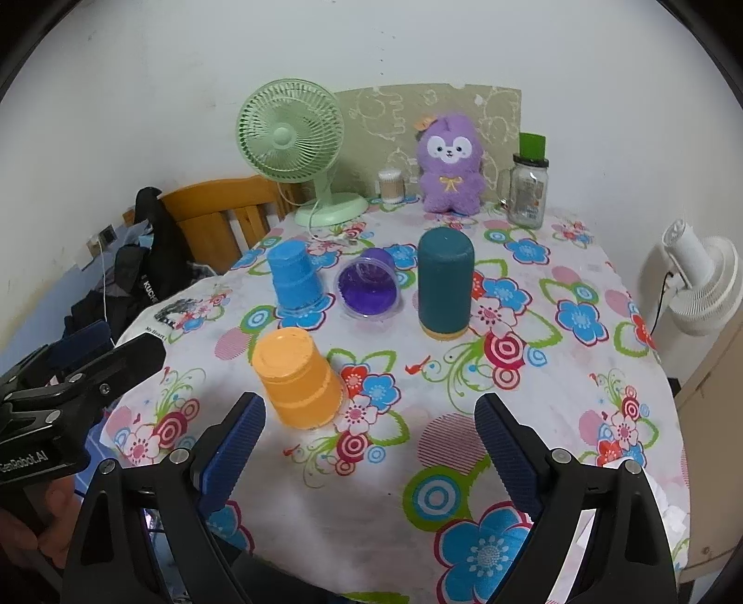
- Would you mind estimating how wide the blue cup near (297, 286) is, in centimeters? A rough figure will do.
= 6
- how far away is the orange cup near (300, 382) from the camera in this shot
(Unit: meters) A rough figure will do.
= 0.21
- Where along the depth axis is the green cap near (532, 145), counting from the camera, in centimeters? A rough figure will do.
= 38
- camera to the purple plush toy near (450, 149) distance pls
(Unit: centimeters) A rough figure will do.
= 49
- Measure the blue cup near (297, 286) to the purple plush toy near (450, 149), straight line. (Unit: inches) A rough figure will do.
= 16
